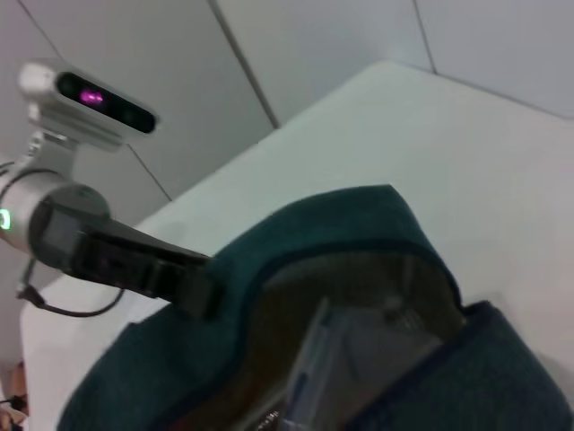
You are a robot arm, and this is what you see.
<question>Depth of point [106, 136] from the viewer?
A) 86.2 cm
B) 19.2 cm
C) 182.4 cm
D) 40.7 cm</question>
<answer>D</answer>
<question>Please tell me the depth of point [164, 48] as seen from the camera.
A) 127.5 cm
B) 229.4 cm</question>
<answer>A</answer>
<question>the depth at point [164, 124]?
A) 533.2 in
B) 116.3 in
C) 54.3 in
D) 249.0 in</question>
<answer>C</answer>
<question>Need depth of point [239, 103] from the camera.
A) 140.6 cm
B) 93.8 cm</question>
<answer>A</answer>
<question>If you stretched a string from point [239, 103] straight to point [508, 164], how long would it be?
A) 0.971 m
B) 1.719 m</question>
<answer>A</answer>
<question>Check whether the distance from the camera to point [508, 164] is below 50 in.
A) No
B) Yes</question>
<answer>B</answer>
